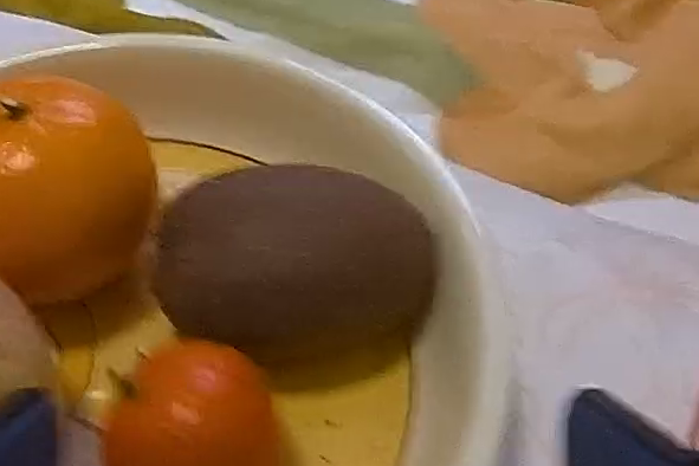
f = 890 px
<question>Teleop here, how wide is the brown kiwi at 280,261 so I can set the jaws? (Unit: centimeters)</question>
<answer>4.5</answer>
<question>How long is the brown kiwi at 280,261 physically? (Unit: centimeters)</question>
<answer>6.4</answer>
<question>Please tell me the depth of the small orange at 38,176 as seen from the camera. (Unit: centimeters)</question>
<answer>19.9</answer>
